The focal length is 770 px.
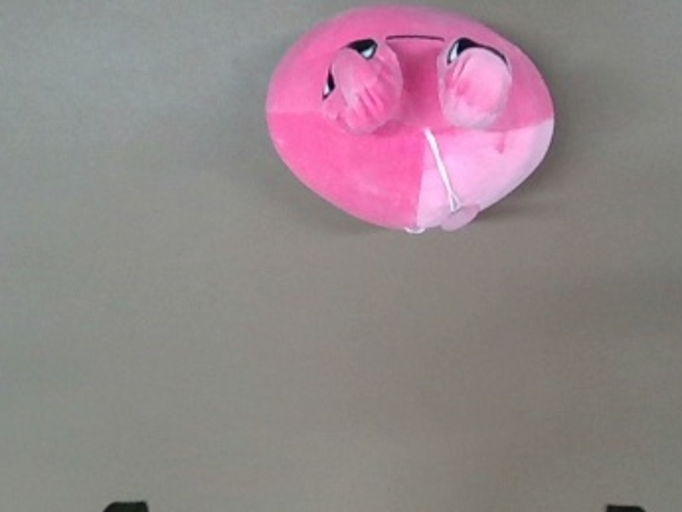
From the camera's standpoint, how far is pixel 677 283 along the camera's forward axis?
58.5 centimetres

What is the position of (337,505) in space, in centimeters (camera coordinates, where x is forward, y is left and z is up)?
(66.2, 0.2, -21.5)

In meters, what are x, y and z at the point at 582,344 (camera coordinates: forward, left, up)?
(0.606, -0.196, -0.072)

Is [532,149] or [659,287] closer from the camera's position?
[532,149]

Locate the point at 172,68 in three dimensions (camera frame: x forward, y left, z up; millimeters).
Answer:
(606, 127, 144)

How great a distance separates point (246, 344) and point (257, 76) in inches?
8.52

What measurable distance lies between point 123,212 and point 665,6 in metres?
0.448

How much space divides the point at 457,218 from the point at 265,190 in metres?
0.181

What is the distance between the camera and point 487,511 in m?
0.645

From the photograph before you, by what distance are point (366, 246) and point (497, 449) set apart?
0.204 m

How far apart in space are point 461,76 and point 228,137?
25.9 cm

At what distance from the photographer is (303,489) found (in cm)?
66.3

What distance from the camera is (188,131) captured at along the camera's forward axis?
2.017ft

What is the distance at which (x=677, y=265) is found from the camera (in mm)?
582

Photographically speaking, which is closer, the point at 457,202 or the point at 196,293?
the point at 457,202

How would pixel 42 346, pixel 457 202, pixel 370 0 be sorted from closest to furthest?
pixel 457 202, pixel 370 0, pixel 42 346

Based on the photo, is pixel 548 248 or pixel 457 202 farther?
pixel 548 248

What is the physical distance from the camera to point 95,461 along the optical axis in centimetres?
68.3

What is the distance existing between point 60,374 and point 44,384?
0.017 m

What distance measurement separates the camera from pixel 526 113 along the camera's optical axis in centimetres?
47.2

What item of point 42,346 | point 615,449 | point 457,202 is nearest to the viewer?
point 457,202

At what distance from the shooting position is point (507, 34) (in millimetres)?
567

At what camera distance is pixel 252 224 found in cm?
62.3
